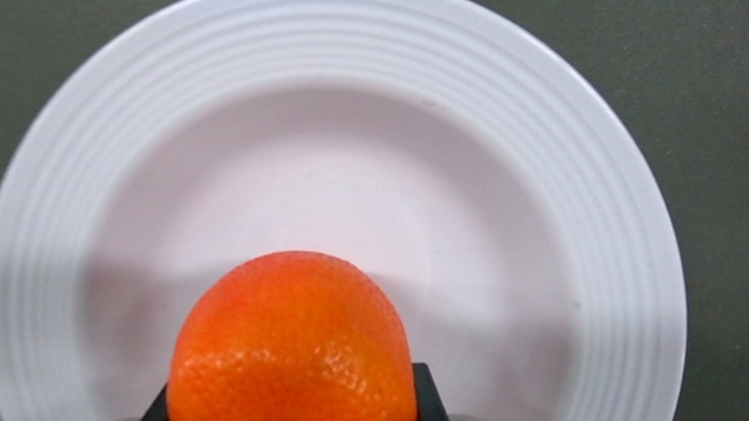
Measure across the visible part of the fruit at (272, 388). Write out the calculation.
Real span ~ 5.8 cm
Opposite edges: (168, 388), (413, 388)
Span in the image = 413 - 168 = 245 px
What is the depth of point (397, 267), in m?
0.180
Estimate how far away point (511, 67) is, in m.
0.149
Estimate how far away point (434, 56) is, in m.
0.152
